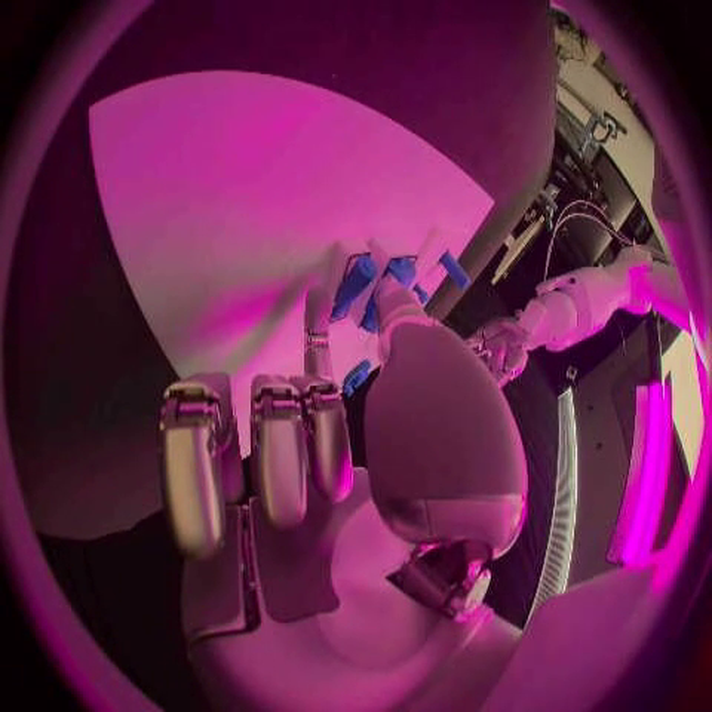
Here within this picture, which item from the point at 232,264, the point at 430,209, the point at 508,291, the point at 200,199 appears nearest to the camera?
the point at 200,199

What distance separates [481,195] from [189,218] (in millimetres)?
303

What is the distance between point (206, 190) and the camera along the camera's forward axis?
0.06 meters

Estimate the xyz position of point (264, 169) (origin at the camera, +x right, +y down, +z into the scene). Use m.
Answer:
(-0.037, -0.064, 0.066)

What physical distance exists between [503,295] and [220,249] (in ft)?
7.81

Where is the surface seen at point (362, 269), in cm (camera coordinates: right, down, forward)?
(0.7, -4.3, 12.1)

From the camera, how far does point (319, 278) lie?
137mm

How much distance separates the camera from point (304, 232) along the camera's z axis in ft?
0.34

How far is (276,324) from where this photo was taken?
5.54 inches

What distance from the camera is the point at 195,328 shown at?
93 mm

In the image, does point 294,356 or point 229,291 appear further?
point 294,356

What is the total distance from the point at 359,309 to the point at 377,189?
0.272 ft

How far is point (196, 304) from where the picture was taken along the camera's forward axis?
0.09 m

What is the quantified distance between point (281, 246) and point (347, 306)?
69 millimetres

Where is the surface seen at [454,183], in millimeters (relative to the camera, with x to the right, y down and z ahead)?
(100, -133, 150)

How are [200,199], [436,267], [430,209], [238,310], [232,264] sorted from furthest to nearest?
1. [436,267]
2. [430,209]
3. [238,310]
4. [232,264]
5. [200,199]

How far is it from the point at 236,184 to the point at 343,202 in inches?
2.41

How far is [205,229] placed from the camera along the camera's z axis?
6.6 cm

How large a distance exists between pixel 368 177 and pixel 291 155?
0.167ft

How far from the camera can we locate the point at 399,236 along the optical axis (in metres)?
0.16

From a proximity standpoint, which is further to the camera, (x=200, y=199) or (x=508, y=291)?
(x=508, y=291)

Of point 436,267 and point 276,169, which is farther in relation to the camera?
point 436,267

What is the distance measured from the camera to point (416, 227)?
0.545 feet
